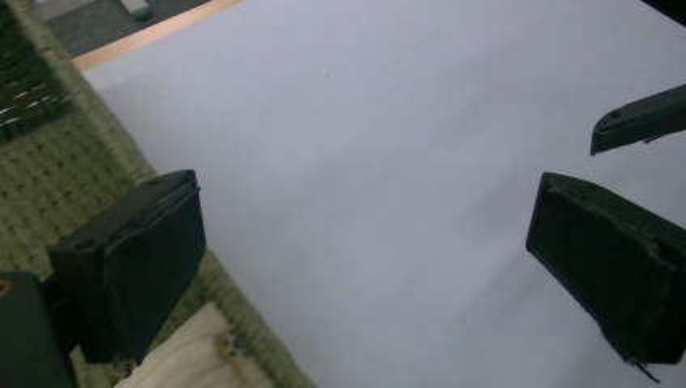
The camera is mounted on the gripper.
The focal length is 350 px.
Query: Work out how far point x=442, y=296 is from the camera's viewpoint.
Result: 23.8 centimeters
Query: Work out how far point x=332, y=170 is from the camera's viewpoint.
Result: 27.5 centimeters
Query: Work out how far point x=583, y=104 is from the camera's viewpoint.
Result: 32.0 centimeters
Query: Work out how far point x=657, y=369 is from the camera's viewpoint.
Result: 22.8 centimeters
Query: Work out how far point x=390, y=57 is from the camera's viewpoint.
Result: 33.2 centimeters
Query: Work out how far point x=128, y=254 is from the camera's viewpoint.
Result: 6.5 centimeters
